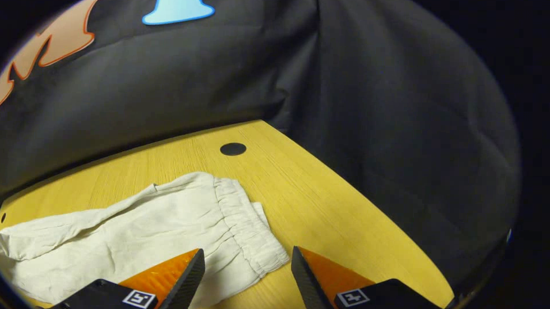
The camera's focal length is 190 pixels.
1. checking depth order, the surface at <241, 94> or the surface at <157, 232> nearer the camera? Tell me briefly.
The surface at <157, 232> is closer to the camera.
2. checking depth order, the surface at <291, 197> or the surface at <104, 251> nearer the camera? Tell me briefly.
The surface at <104, 251> is closer to the camera.
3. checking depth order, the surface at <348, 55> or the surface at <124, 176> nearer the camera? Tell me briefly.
The surface at <124, 176> is closer to the camera.
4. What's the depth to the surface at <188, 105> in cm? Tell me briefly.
Roughly 37.0 centimeters.
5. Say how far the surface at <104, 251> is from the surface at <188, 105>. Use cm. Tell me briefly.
Somewhere around 36.2 centimeters.
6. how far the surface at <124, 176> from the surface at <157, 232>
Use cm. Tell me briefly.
My estimate is 20.0 centimeters.
